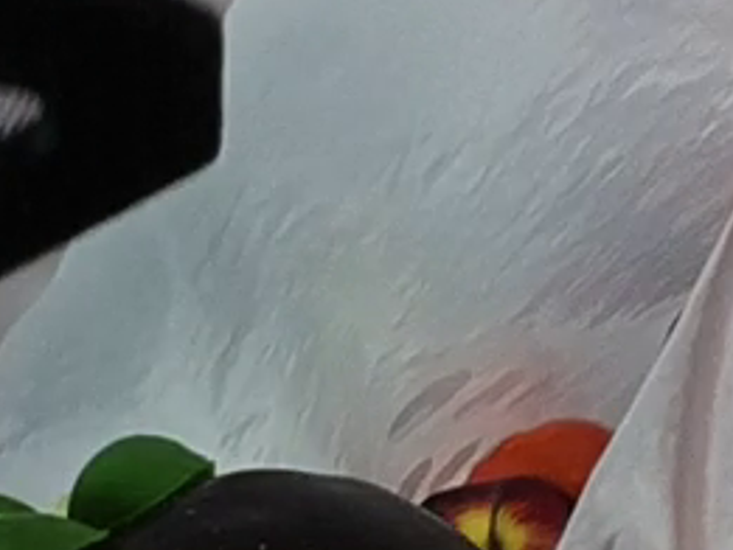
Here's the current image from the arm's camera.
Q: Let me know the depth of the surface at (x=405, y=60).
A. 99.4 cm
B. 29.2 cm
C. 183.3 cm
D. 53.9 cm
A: D
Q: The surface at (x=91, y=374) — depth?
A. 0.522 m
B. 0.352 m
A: A
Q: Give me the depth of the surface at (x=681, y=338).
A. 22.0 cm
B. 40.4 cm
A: B
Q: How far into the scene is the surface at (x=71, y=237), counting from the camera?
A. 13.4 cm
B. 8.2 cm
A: B
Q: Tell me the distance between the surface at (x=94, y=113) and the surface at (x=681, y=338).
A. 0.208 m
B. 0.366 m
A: B
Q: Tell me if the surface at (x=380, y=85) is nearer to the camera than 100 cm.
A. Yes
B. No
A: A
